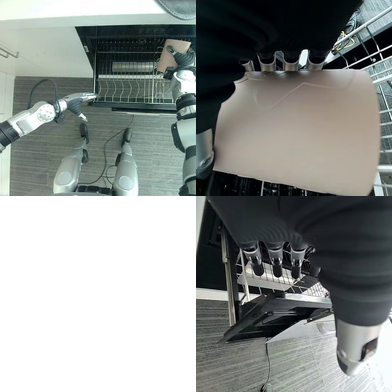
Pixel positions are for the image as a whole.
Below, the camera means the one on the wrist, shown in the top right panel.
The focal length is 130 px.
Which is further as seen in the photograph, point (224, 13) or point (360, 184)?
point (360, 184)

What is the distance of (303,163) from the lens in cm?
9.0

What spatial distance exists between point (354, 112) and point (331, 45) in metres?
0.05

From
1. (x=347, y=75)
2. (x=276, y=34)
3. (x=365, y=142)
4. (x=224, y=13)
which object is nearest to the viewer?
(x=224, y=13)

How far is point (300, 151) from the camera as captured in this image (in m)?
0.09

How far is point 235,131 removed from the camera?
9.3 cm

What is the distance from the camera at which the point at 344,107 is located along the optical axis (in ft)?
0.30

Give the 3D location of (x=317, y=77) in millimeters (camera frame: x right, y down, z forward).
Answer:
(19, -16, 108)

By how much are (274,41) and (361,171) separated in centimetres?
9.3

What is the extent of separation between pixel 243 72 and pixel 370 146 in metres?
0.09

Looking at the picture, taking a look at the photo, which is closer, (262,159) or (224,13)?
(224,13)

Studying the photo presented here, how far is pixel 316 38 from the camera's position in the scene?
74 millimetres

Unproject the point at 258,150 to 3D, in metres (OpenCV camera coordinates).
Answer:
(-0.026, 0.039, 0.091)

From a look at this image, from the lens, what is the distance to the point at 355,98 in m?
0.10

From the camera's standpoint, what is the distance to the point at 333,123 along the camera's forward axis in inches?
3.54

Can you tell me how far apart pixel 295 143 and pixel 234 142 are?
0.153ft

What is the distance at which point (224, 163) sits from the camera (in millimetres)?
96
